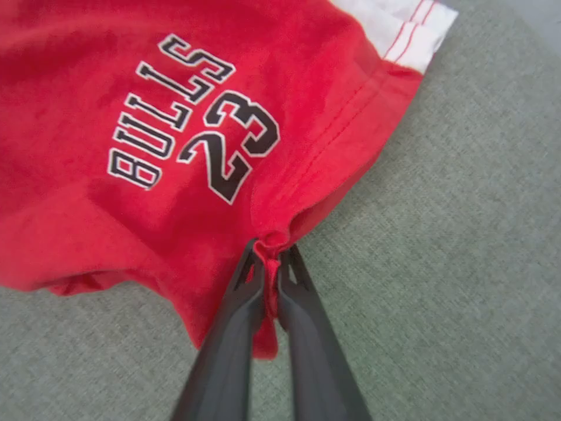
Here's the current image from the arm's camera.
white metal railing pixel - Not in the image.
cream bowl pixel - Cream bowl not visible.
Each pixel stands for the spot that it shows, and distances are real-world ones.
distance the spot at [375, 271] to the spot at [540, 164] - 102 millimetres.
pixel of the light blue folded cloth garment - No light blue folded cloth garment in this image.
